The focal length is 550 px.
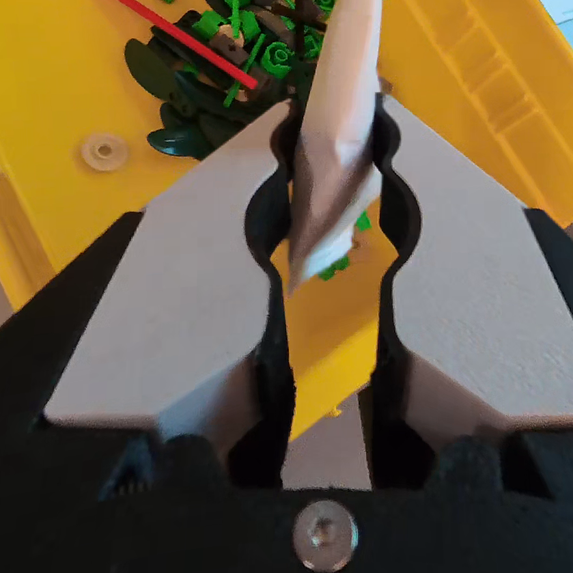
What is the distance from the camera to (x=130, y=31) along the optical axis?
0.25m

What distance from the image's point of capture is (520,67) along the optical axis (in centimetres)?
21.8

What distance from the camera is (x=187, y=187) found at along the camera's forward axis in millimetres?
101

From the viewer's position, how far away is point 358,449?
252 millimetres

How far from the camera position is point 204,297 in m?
0.08

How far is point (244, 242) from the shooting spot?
0.09 meters

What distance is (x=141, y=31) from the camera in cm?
24.9

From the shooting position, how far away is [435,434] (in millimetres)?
77

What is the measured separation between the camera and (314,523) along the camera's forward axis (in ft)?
0.20
